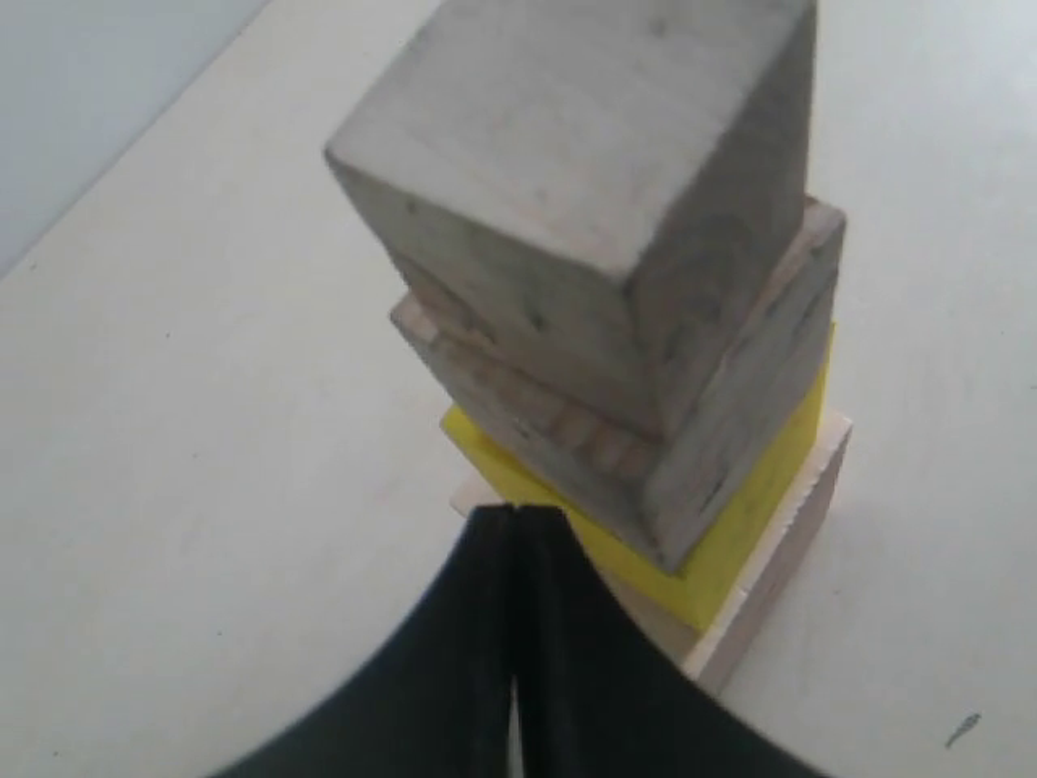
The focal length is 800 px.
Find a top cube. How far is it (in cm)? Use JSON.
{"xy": [577, 170], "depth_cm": 7.6}
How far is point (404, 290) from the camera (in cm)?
36.7
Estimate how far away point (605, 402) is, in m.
0.100
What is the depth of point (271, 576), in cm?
31.5
